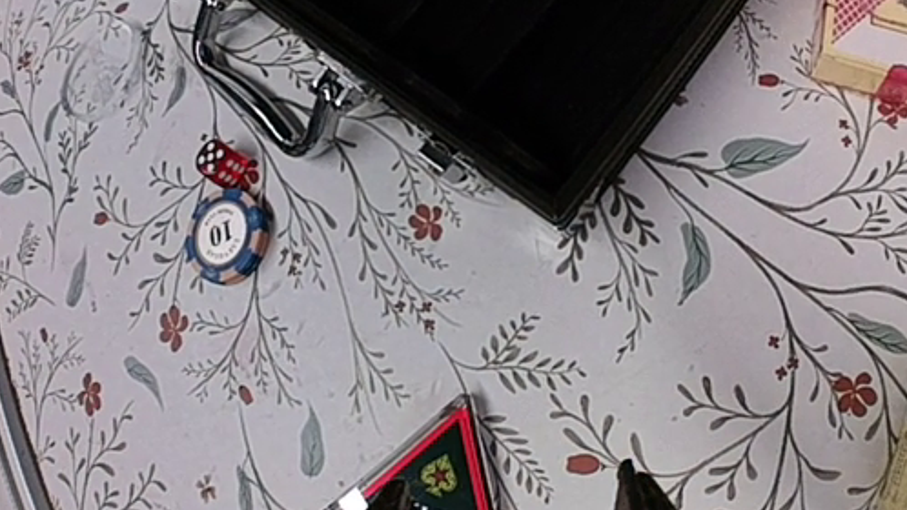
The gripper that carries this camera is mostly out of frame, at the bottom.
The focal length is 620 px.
how far forward along the approach axis is the case at <536, 30> relative to the finger tips
Reply in plain English.
Looks like 6.2 in.

In this image, is the triangular marker at <439, 461> less than 10 in from the tips of the fingers?
Yes

What's the sideways correction so the jaws line up with the case at <536, 30>? Reply in plain English.
About 0.4 in to the right, I think.

